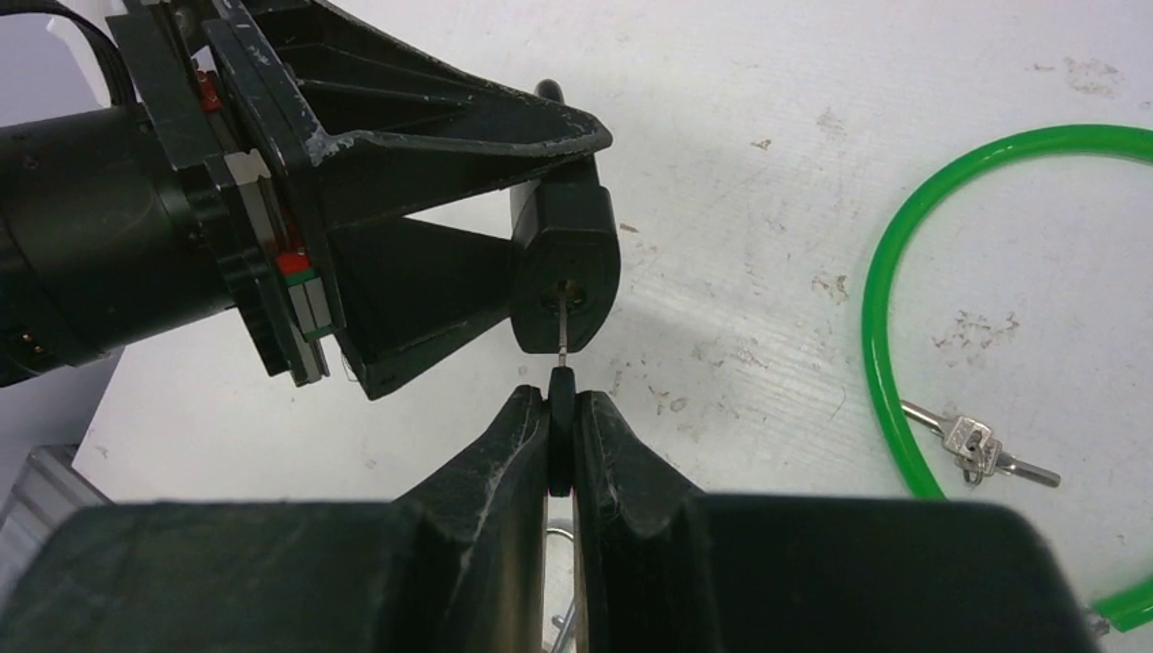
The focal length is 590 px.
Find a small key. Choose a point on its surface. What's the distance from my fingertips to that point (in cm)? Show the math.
Where the fingertips would meet: pixel (560, 398), depth: about 14.9 cm
Small key: pixel (971, 442), depth: about 27.9 cm
Forward = object depth - fingertip depth = 27.9 - 14.9 = 13.0 cm
Right of the fingertips: about 19.4 cm
Down from the fingertips: about 3.8 cm
Distance = sqrt(forward^2 + right^2 + down^2) = sqrt(13.0^2 + 19.4^2 + 3.8^2) = 23.7 cm
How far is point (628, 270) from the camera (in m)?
0.361
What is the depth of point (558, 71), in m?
0.407
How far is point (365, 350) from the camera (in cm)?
17.7
